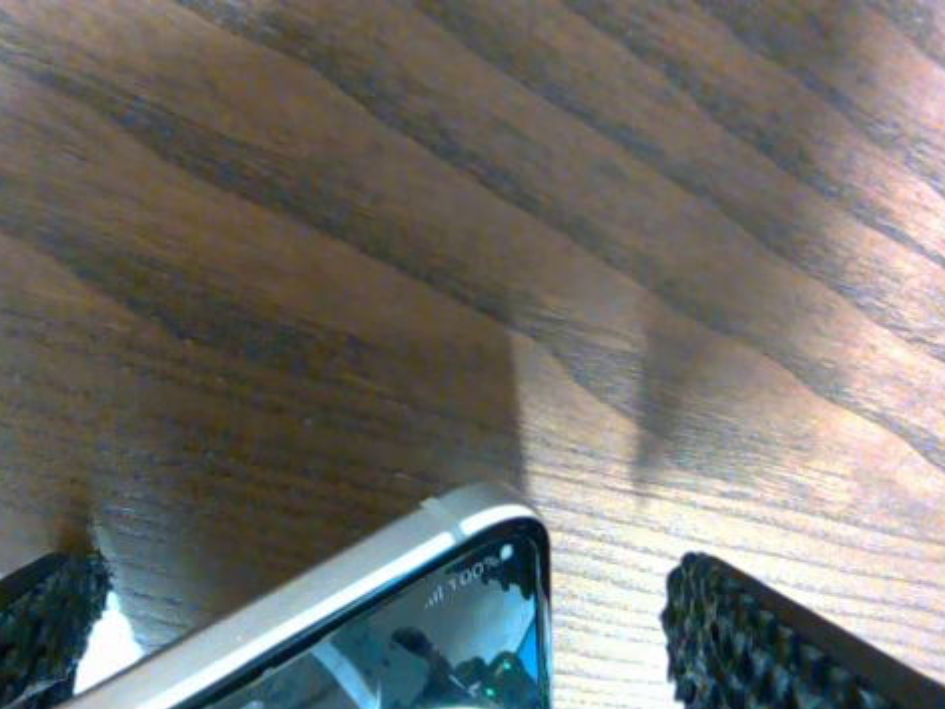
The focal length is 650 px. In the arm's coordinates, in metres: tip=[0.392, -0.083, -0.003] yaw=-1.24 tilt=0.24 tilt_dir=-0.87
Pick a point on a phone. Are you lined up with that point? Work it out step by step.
Phone: at (400, 639)
Going straight down, the gripper lands at: (360, 550)
Error right in the image ≈ -0.003 m
Error up in the image ≈ 0.015 m (measured parallel to the ground, though from here the point appears below the landing spot)
Image right, in the arm's axes = (cos(yaw), sin(yaw)) = (cos(-1.24), sin(-1.24)) = (0.325, -0.946)
Image up, in the arm's axes = (-sin(yaw), cos(yaw)) = (0.946, 0.325)
Move = error right × image right + error up × image up = -0.003 × (0.325, -0.946) + 0.015 × (0.946, 0.325) = (0.013, 0.008) m
New position = tip + move = (0.392, -0.083) + (0.013, 0.008) = (0.405, -0.075) m
Distance to move = √(0.013² + 0.008²) = 0.015 m
Lined up (within 0.02 m)? 0.015 < 0.02, so yes
